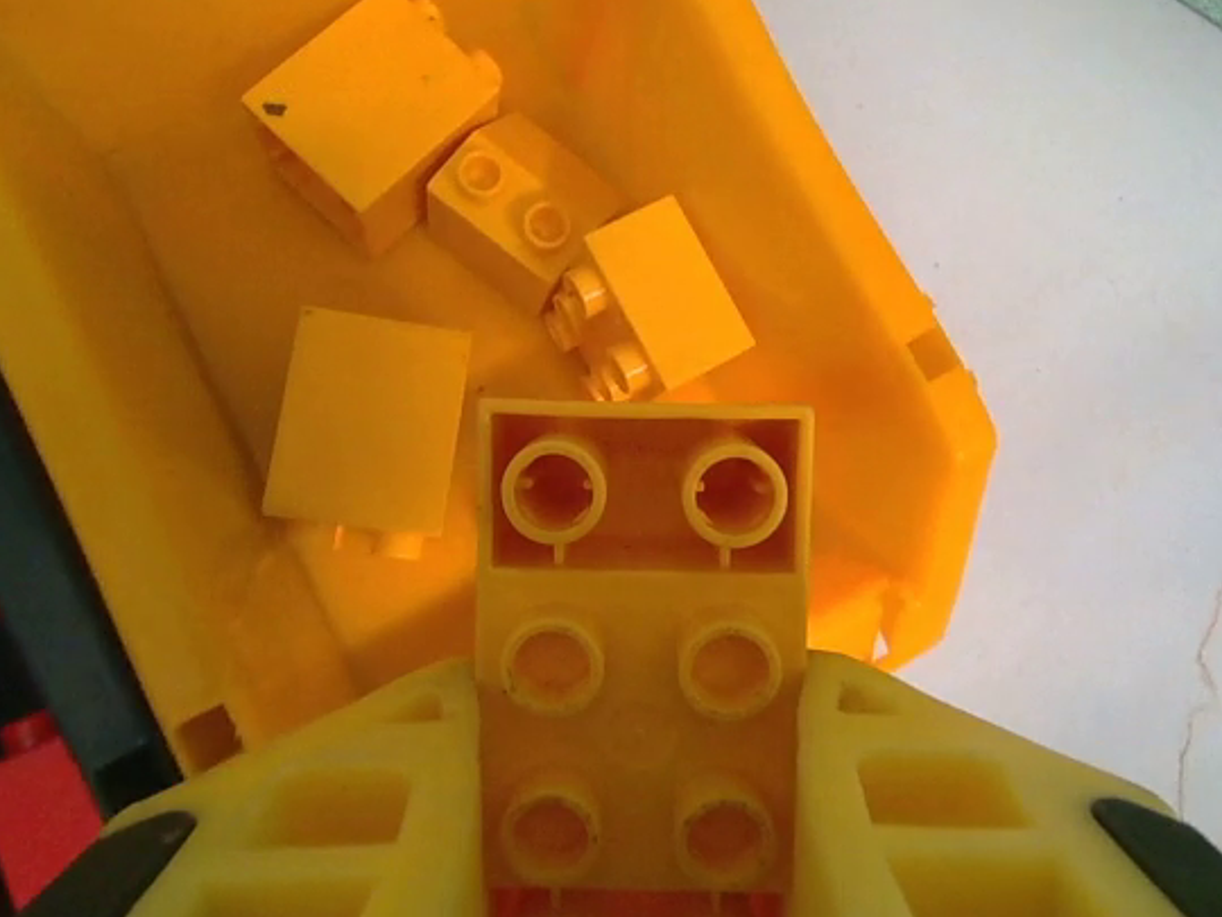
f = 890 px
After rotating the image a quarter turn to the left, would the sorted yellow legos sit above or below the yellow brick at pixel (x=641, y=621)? below
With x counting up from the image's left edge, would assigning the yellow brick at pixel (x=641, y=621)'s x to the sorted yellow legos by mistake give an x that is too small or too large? too large
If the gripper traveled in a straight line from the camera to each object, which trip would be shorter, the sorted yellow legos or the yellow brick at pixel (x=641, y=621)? the yellow brick
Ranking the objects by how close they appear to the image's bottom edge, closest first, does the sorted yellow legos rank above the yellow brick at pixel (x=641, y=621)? no
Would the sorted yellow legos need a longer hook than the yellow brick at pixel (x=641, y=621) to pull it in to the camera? yes
